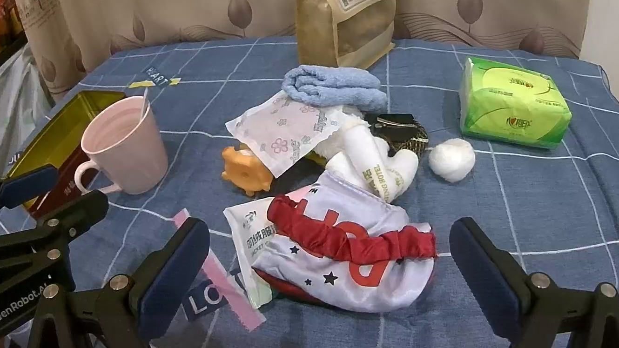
To stop the orange rubber toy from being pushed sideways into the white printed cloth pouch, which side of the orange rubber toy should a stopper go on, left or right, as the camera sees it?
A. left
B. right
B. right
If the orange rubber toy and the white printed cloth pouch were accidentally swapped, on which side of the orange rubber toy would the white printed cloth pouch then be, right or left?
A. right
B. left
B. left
